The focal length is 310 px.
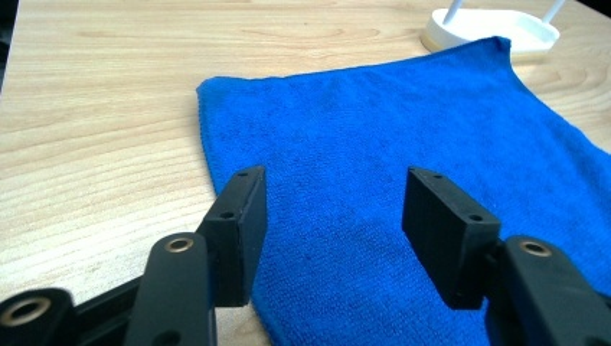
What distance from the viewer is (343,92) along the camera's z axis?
22.6 cm

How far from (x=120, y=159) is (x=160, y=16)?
0.156m

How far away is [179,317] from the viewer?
0.050 metres

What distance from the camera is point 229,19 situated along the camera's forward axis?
0.276 metres

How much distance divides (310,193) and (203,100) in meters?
0.087

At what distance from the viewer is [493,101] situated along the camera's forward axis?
259mm

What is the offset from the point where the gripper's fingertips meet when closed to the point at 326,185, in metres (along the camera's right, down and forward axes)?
(0.002, -0.001, 0.062)

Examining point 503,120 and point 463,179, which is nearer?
point 463,179

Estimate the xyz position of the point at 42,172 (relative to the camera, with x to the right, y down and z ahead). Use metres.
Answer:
(-0.127, -0.001, 0.150)

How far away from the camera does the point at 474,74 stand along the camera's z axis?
0.928 ft

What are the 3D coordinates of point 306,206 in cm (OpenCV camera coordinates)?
(0.0, 1.8, 16.5)

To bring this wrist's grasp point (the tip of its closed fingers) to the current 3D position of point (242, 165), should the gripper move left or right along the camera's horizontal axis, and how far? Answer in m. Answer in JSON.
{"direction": "left", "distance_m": 0.044}

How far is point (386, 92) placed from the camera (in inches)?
9.37

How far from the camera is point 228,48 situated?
9.69 inches

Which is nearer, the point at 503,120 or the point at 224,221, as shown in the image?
the point at 224,221

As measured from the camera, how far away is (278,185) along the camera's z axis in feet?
0.558

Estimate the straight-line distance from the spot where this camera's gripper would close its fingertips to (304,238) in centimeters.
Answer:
4.8

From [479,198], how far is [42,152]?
244 mm

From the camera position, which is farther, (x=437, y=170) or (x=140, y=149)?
(x=437, y=170)

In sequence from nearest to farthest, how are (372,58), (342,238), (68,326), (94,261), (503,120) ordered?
(68,326), (94,261), (342,238), (503,120), (372,58)

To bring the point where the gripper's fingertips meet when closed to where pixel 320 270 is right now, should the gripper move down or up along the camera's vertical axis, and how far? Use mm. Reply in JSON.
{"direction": "down", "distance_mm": 38}

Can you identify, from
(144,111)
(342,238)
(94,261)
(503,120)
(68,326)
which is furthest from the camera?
(503,120)

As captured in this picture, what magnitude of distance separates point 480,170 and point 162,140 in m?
0.201

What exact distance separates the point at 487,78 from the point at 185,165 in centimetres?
27.0

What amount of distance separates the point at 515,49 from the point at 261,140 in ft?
0.965

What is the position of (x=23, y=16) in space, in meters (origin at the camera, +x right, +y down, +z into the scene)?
(-0.200, -0.111, 0.221)

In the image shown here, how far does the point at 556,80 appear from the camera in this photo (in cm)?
32.9
